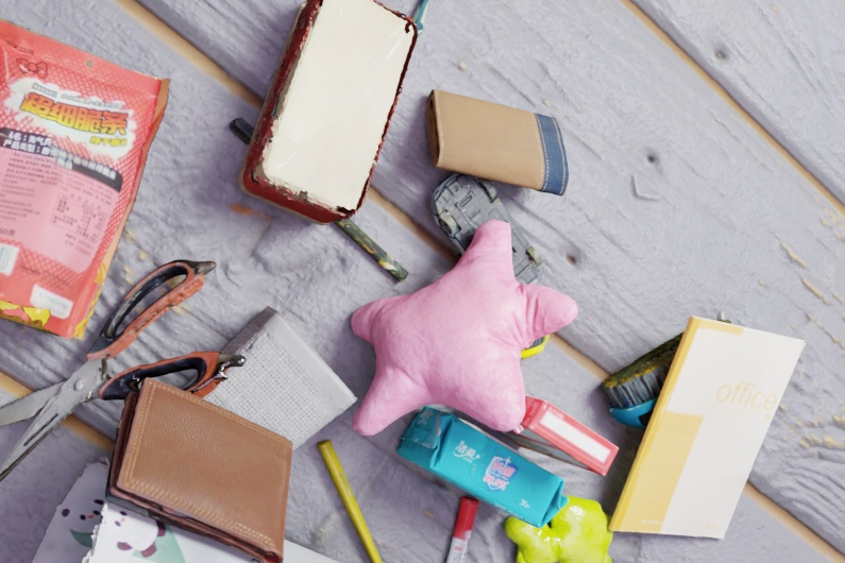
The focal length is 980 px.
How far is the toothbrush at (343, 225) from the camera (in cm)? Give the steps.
Edges: (232, 120), (404, 280)
Physical size parallel to the image plane: about 18.8 cm
Apparent size = sqrt((404 - 232)^2 + (280 - 120)^2) = 235 px
Depth = focal length * physical size / apparent size = 980 * 18.8 / 235 = 78.4 cm
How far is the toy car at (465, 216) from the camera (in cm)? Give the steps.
Edges: (452, 173), (526, 283)
Physical size parallel to the image plane: about 11.2 cm
Apparent size = sqrt((526 - 452)^2 + (283 - 173)^2) = 133 px
Depth = focal length * physical size / apparent size = 980 * 11.2 / 133 = 82.5 cm
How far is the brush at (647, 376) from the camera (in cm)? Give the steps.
Edges: (680, 334), (640, 429)
Physical size parallel to the image plane: about 9.3 cm
Apparent size = sqrt((680 - 640)^2 + (429 - 334)^2) = 103 px
Depth = focal length * physical size / apparent size = 980 * 9.3 / 103 = 88.5 cm
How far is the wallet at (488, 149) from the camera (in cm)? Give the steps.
Edges: (426, 127), (567, 160)
Physical size parallel to the image plane: about 11.9 cm
Apparent size = sqrt((567 - 426)^2 + (160 - 127)^2) = 145 px
Depth = focal length * physical size / apparent size = 980 * 11.9 / 145 = 80.4 cm
